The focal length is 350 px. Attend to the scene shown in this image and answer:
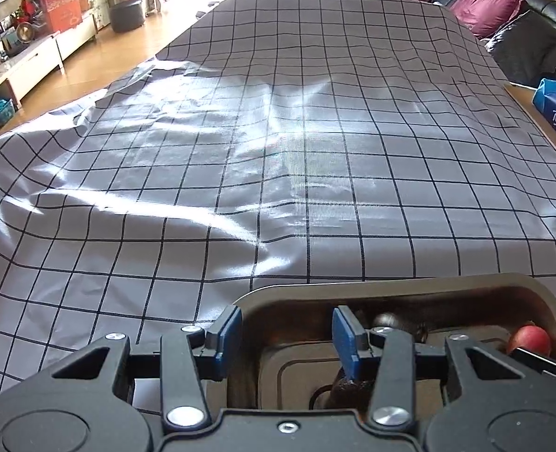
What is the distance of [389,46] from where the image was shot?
0.534 metres

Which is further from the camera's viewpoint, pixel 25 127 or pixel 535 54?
pixel 535 54

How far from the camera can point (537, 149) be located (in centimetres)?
37.1

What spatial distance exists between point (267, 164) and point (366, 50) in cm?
34.5

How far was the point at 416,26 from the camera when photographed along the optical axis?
1.779 ft

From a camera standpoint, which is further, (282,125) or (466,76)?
(466,76)

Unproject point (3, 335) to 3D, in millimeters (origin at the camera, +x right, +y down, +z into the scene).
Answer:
(-237, 92, 218)

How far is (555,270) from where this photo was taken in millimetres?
246

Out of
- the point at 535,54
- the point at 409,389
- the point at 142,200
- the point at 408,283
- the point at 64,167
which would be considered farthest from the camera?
the point at 535,54

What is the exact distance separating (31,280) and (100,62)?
9.766 feet

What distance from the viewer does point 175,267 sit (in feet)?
0.872

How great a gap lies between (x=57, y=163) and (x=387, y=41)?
556mm

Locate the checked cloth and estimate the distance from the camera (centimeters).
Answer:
(287, 137), 35.4 centimeters

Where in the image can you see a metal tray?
[379,289]

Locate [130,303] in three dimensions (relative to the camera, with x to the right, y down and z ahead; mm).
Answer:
(-113, 58, 245)

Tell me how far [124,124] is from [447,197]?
385mm

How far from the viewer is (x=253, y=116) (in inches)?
15.77

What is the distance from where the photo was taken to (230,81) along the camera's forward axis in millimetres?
468

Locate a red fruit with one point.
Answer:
(529, 340)

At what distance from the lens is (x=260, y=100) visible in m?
0.428
